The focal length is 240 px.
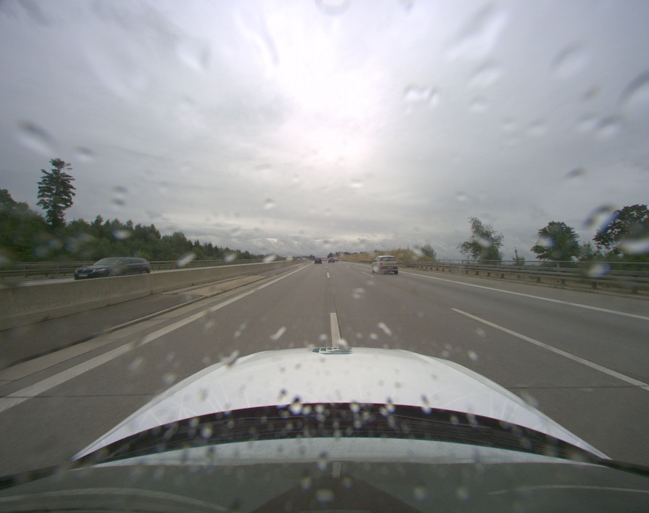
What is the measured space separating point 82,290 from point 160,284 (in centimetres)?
331

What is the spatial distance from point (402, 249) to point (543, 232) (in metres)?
49.4

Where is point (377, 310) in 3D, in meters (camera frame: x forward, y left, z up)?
(6.94, -1.39, -1.57)

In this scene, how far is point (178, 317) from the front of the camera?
6363mm

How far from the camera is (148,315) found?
660cm

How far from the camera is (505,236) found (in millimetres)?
62863

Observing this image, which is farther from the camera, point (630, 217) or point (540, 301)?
point (630, 217)

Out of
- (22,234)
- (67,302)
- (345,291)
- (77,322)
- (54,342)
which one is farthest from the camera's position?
(22,234)

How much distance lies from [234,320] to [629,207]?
121 m

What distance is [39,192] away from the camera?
169 feet

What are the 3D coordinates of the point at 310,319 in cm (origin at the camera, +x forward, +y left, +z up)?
(607, 45, -158)

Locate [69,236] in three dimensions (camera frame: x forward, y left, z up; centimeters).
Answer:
(4968, 5315, 380)

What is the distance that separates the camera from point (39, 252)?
1760 inches

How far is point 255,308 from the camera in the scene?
7.58m

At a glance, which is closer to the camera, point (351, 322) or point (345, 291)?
point (351, 322)

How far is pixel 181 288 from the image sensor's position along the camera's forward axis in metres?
11.6

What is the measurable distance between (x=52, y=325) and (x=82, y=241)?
64249 mm

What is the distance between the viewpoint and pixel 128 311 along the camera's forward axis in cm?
704

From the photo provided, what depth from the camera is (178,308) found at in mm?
7692

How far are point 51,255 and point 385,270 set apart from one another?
65769mm

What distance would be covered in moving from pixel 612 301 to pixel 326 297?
30.7ft

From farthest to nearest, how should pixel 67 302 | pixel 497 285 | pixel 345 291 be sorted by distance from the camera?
pixel 497 285
pixel 345 291
pixel 67 302

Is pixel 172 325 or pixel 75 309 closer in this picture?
pixel 172 325
